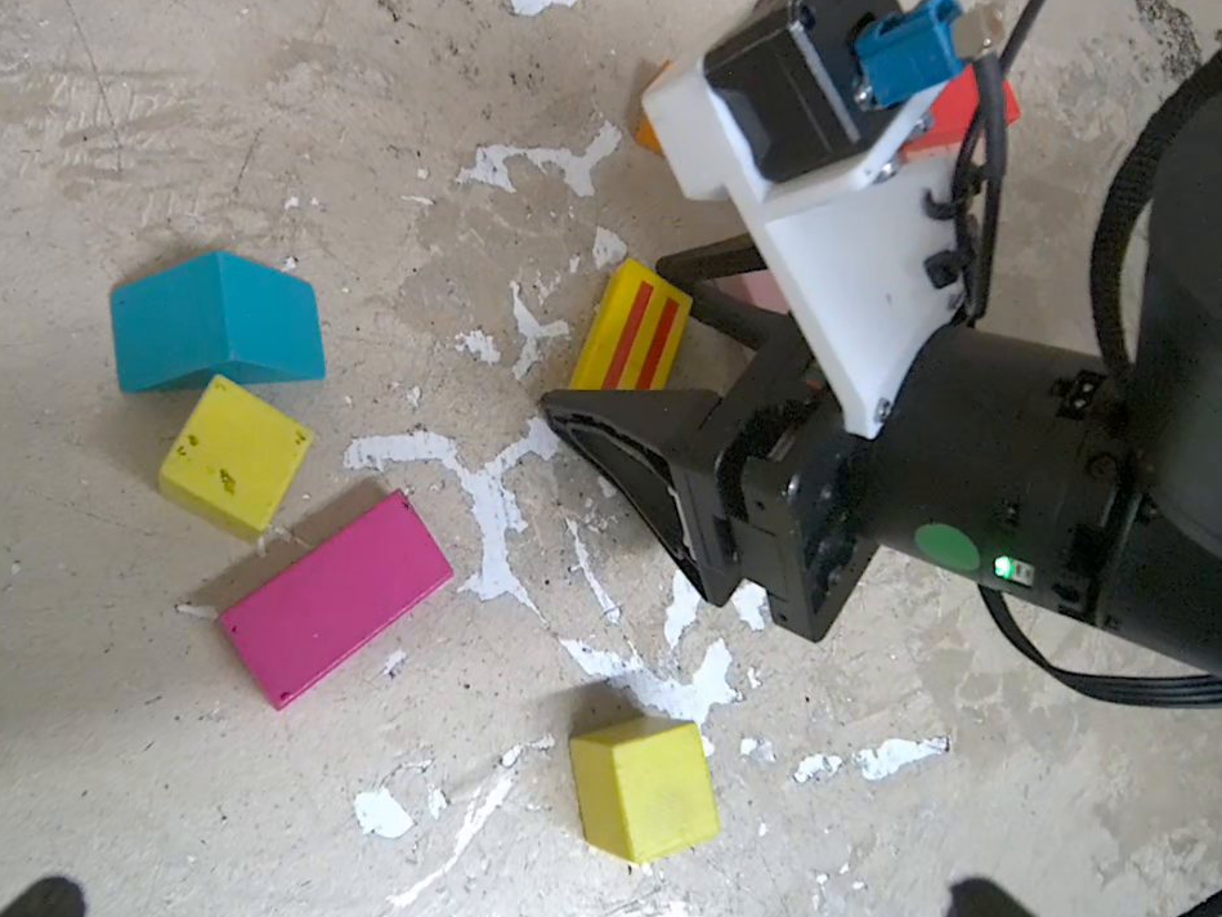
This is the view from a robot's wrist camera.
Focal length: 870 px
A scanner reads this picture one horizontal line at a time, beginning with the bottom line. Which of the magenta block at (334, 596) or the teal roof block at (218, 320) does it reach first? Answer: the magenta block
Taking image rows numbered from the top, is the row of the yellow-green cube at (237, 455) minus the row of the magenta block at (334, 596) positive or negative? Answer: negative
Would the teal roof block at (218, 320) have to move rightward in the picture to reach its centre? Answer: yes
